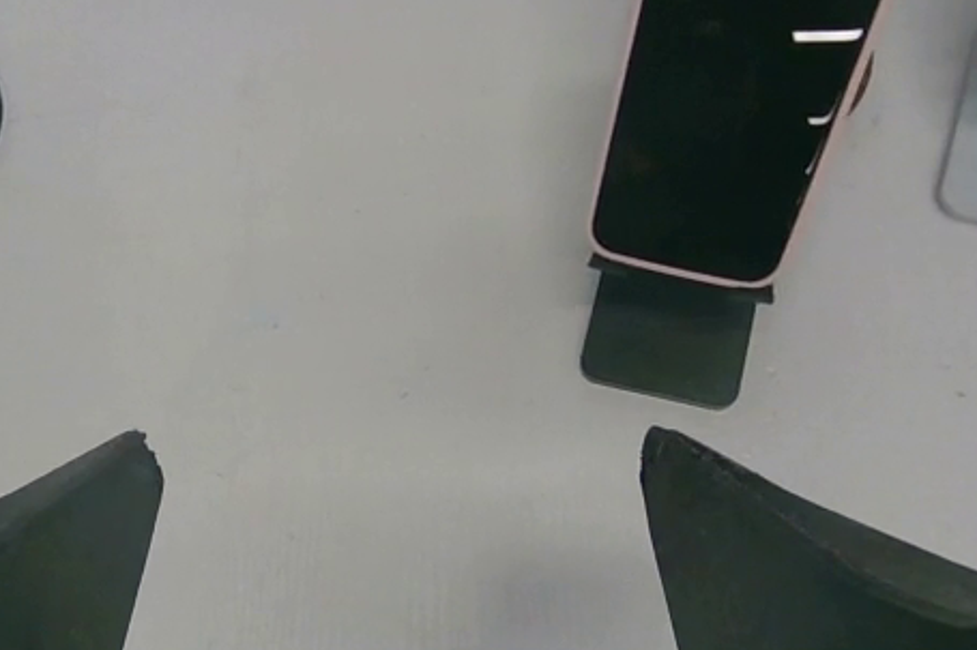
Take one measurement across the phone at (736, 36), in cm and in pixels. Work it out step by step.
Actual size ≈ 7.2 cm
Edges: (638, 12), (863, 68)
Size in pixels = √((863 − 638)² + (68 − 12)²) = 232 px
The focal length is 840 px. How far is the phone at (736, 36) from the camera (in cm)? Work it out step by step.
Depth = focal length × actual size / size in pixels = 840 × 7.2 / 232 = 26.1 cm
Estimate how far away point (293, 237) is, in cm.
43.7
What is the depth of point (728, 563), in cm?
10.9
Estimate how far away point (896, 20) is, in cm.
39.7
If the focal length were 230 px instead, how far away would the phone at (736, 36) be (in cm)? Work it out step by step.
Depth = focal length × actual size / size in pixels = 230 × 7.2 / 232 = 7.1 cm
